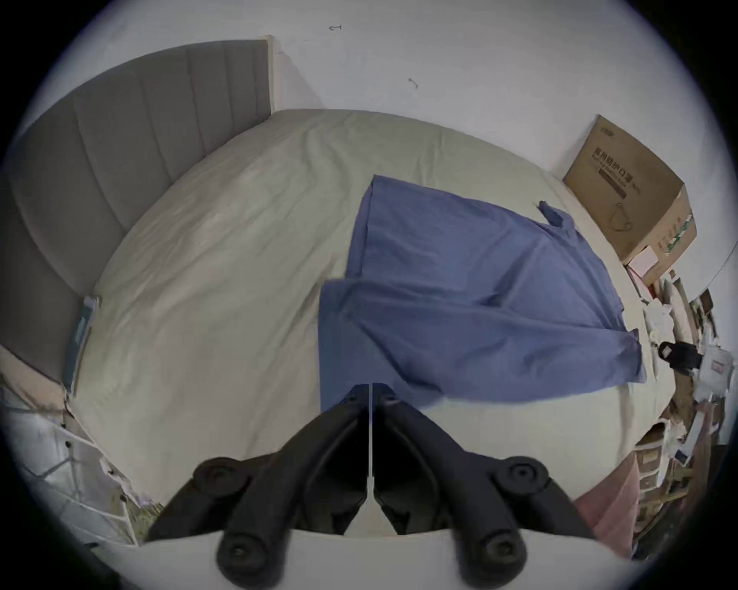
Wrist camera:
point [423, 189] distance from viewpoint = 353 mm.
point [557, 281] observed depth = 289 mm.
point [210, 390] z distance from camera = 150 mm.
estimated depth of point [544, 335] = 220 mm.
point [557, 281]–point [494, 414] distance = 279 mm.
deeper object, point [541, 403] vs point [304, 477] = Point [541, 403].
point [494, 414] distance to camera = 167 mm.
